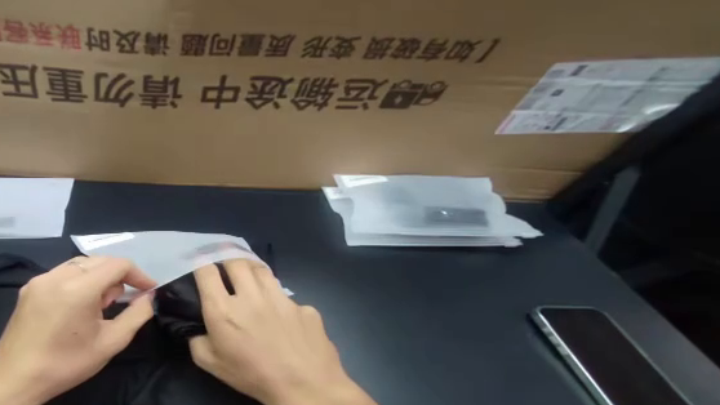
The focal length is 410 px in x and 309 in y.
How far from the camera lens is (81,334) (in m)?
0.20

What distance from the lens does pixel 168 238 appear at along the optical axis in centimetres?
35.0

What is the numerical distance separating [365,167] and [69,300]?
1.613 ft

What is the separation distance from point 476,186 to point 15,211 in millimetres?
581

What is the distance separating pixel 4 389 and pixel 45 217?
29.2 centimetres

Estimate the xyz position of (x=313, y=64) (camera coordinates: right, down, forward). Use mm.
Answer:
(-47, -177, 463)

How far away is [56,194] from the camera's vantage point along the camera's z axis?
42.0cm

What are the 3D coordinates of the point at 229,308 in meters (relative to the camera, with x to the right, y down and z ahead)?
(-0.079, 0.095, 0.276)

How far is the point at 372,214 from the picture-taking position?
21.46 inches

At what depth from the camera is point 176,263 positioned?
0.30 m

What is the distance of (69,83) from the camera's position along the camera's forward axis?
366 mm

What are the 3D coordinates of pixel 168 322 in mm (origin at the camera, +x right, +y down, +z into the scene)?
(-128, 115, 277)

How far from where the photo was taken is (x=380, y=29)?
0.47 m

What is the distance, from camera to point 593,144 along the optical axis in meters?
0.73

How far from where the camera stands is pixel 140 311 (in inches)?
9.99
